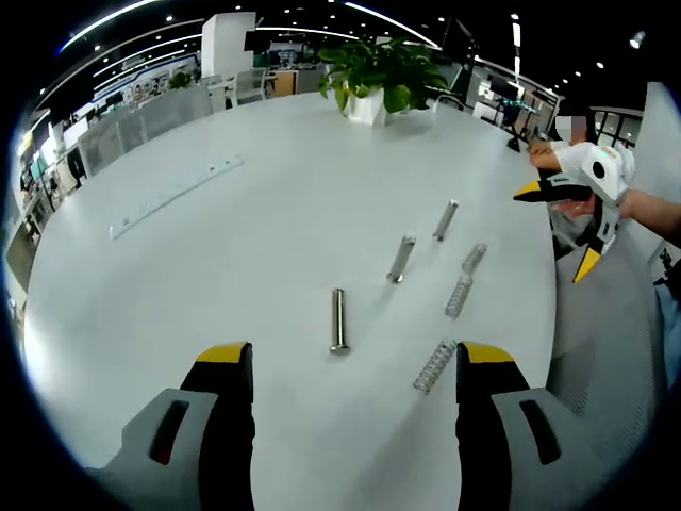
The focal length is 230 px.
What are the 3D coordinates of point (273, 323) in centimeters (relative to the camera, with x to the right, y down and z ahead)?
(-6.7, 6.6, 18.5)

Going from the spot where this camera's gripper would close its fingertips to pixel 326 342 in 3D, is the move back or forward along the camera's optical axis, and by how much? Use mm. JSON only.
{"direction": "forward", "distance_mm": 64}

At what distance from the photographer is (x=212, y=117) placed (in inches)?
26.42

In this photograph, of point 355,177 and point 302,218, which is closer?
point 302,218

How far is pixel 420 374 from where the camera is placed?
16.4 centimetres

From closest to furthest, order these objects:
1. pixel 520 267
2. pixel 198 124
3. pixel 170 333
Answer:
pixel 170 333 → pixel 520 267 → pixel 198 124

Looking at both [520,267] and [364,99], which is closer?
[520,267]

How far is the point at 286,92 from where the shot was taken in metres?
3.505

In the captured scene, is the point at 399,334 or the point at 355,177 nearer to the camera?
the point at 399,334

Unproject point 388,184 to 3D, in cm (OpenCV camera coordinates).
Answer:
(6.6, -10.7, 36.0)

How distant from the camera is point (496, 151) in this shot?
66.5 cm

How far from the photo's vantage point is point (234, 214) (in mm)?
278

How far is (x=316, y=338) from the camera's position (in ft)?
0.593

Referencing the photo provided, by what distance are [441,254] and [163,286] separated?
33.3 cm

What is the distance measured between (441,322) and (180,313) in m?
0.261

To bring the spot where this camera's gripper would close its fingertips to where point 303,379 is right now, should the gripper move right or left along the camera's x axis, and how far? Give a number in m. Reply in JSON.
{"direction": "left", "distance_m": 0.040}

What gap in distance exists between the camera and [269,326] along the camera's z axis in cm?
18.3

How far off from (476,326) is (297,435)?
0.195 m

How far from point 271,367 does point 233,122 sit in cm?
74.4

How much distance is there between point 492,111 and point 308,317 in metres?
5.897

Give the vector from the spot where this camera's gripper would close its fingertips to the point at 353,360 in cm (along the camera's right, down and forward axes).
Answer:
(0.0, 3.3, 5.5)

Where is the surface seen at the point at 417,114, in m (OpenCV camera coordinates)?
(0.307, -0.604, 0.850)

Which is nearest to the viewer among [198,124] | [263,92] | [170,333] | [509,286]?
[170,333]

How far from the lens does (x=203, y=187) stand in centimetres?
31.9

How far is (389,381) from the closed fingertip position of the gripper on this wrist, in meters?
0.072

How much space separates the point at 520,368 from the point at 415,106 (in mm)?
700

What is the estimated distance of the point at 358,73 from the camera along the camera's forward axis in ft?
1.505
